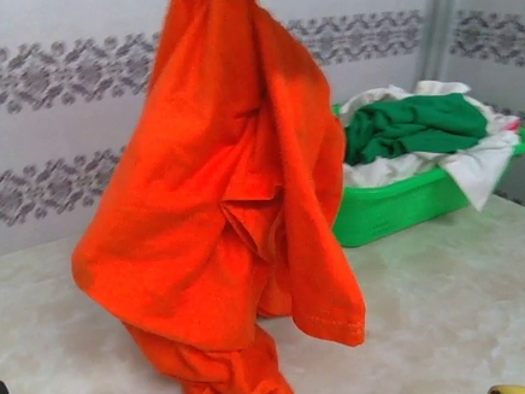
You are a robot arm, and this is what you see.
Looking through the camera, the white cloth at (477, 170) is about 56.1 cm away.
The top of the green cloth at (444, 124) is 15.7 cm above the table.
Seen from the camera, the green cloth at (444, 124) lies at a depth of 56.6 cm.
